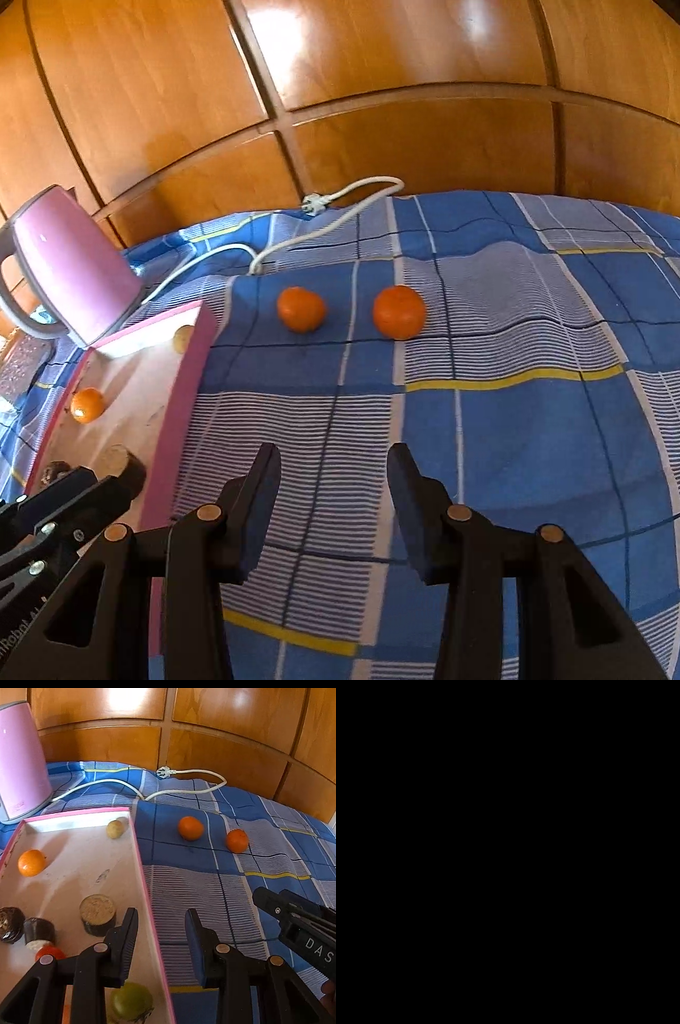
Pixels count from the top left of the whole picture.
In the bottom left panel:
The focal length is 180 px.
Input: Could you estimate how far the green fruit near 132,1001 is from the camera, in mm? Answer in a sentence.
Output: The estimated depth of the green fruit near 132,1001 from the camera is 100 millimeters.
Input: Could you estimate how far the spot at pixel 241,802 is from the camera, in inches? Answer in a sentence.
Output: The depth of the spot at pixel 241,802 is 16.7 inches.
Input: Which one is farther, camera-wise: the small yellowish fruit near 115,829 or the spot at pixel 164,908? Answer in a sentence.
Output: Out of the small yellowish fruit near 115,829 and the spot at pixel 164,908, the one further from the camera is the small yellowish fruit near 115,829.
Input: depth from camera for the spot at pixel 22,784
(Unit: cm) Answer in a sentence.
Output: From the lens, the spot at pixel 22,784 is about 23.5 centimeters away.
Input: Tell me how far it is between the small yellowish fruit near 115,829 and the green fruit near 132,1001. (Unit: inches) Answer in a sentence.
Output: The segment joining the small yellowish fruit near 115,829 and the green fruit near 132,1001 has a length of 8.4 inches.
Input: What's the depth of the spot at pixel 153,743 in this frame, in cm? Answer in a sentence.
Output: The range from the camera to the spot at pixel 153,743 is 40.3 centimeters.
